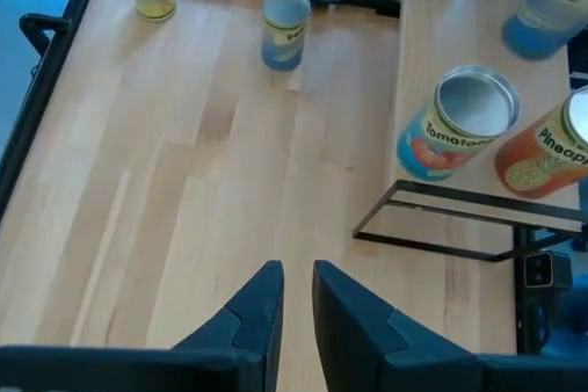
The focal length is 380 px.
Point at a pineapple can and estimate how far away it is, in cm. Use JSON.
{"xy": [572, 146], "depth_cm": 30.6}
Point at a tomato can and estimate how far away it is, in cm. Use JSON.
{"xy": [462, 122], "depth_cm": 30.4}
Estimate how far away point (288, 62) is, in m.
0.586
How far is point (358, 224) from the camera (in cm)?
48.6
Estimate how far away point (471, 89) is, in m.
0.317
